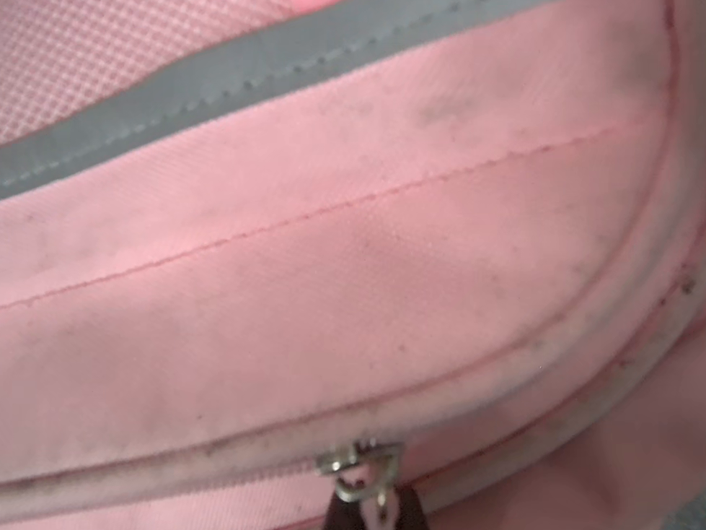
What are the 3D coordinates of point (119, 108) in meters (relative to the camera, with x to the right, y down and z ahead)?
(-0.039, -0.025, 0.082)

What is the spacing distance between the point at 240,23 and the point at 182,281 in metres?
0.043

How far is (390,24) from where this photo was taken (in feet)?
0.218

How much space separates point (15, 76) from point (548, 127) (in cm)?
9.0

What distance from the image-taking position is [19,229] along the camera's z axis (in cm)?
9.3

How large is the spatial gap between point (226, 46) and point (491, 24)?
40 millimetres

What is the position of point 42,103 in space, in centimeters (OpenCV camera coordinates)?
(-5.4, -2.6, 8.5)

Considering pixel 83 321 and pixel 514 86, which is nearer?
pixel 514 86

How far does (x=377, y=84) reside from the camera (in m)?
0.070

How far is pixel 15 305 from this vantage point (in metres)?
0.100

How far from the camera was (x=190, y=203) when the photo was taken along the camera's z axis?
8.5 cm

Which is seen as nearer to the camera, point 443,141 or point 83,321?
point 443,141

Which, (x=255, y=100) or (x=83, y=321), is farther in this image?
(x=83, y=321)

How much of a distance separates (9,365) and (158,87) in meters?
0.061

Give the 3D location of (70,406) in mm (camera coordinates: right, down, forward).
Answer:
(-53, 24, 96)

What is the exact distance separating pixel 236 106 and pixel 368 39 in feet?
0.077

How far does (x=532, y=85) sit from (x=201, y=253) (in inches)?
2.44

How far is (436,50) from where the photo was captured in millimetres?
66

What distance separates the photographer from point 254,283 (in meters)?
0.088

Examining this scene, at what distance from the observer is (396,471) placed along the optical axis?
91 millimetres

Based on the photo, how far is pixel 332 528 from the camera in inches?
3.18
